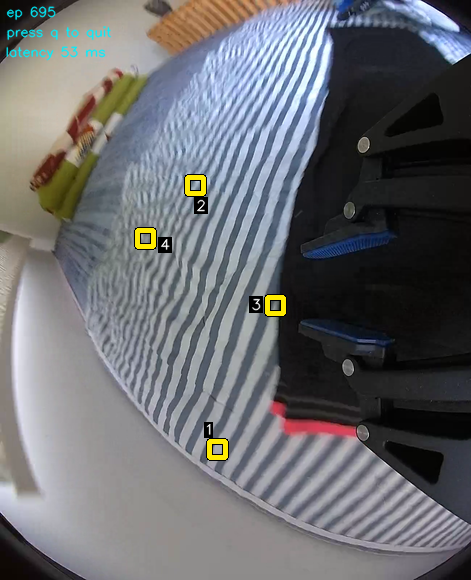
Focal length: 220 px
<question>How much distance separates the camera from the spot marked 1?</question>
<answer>Close to 0.230m.</answer>
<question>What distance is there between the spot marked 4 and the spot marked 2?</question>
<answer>I'd say 0.122m.</answer>
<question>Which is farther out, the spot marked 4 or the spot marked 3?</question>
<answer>the spot marked 4</answer>
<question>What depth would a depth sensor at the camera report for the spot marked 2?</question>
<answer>Looks like 0.301m.</answer>
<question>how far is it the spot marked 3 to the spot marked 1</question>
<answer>About 0.195m.</answer>
